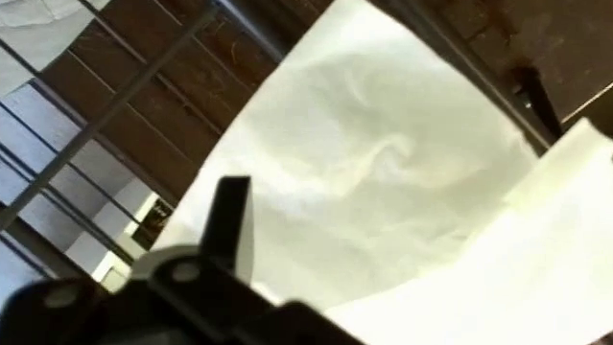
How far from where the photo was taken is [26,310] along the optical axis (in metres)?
0.106

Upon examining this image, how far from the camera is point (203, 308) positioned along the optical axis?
0.107m

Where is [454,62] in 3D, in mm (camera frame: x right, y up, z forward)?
(78, 58, 367)

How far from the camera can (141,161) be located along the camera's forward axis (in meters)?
0.590

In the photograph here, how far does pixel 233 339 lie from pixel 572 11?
1.546 feet

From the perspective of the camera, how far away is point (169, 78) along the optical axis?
0.561 meters

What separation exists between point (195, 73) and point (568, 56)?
11.28 inches

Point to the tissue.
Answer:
[365, 176]

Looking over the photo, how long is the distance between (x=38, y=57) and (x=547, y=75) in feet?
1.188

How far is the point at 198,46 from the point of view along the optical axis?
0.546 m

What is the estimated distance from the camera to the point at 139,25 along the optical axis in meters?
0.543

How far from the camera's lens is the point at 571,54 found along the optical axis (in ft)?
1.688

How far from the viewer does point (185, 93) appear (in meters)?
0.565

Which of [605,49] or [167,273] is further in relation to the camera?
[605,49]

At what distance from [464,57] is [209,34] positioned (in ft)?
0.791

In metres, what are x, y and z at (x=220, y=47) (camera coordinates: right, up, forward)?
(-0.068, 0.098, 0.545)
